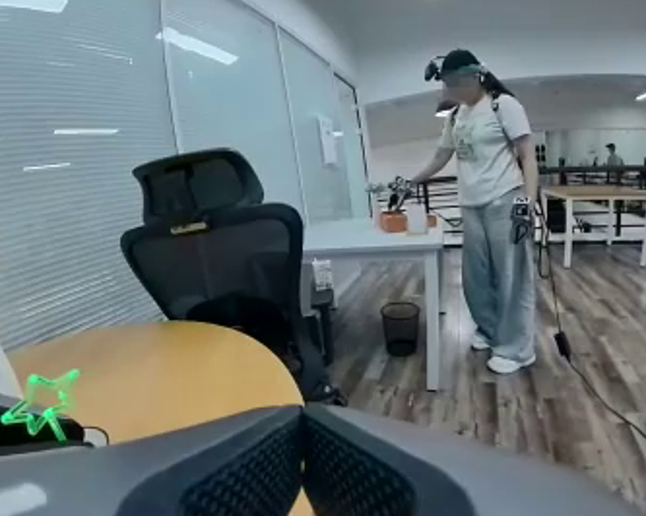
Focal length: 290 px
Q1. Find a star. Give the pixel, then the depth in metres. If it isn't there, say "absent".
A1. 43,402, 0.4 m

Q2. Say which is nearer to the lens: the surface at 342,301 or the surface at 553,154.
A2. The surface at 342,301

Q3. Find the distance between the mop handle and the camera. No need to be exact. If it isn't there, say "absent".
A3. absent

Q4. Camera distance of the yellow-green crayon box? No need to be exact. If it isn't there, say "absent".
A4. absent

